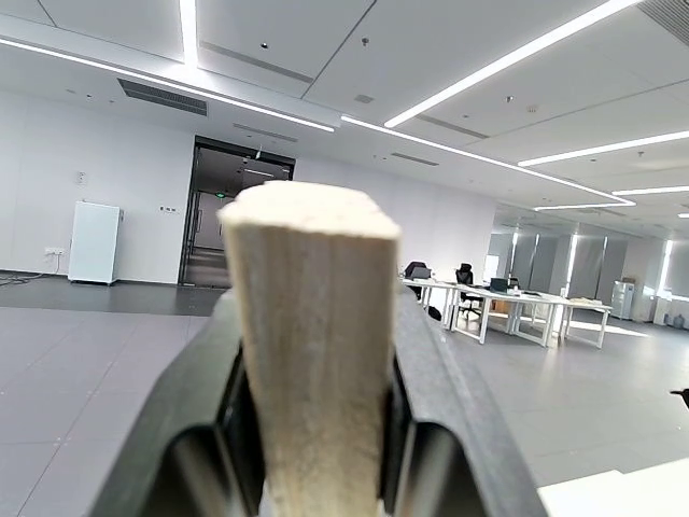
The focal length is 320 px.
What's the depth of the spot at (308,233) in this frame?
0.05 meters.
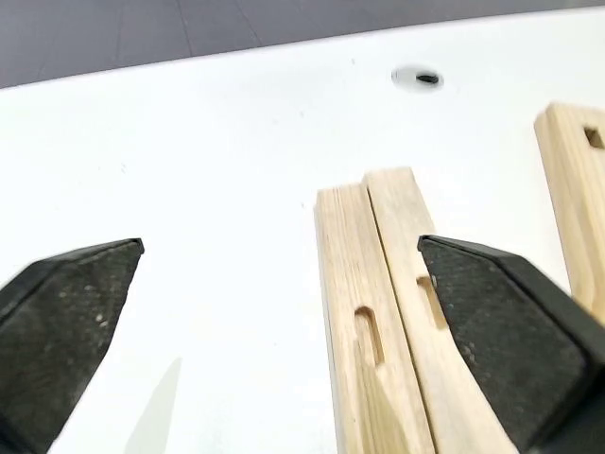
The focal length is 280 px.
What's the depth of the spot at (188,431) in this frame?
0.14 meters.
